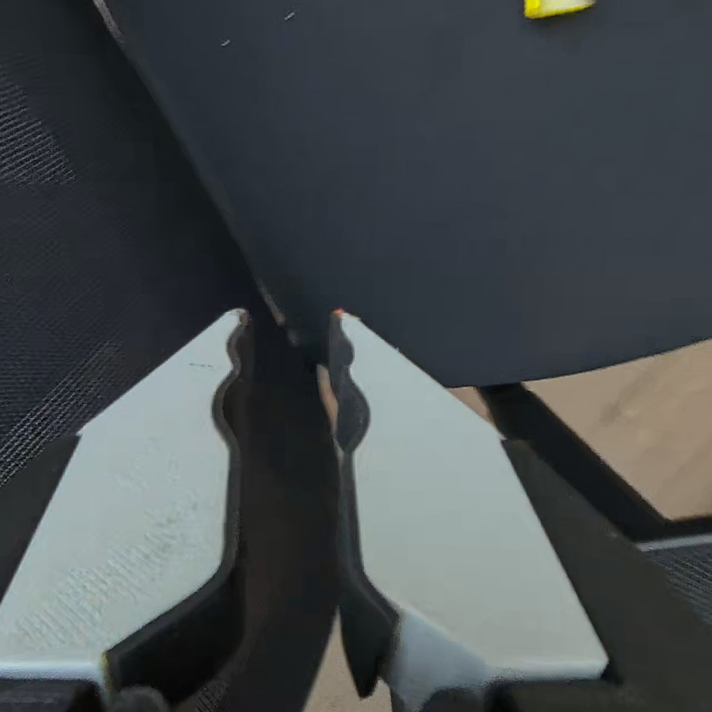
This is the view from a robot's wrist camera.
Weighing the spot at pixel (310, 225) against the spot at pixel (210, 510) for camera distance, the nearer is the spot at pixel (210, 510).
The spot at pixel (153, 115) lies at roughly 343 millimetres from the camera.
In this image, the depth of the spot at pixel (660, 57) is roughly 350 millimetres.
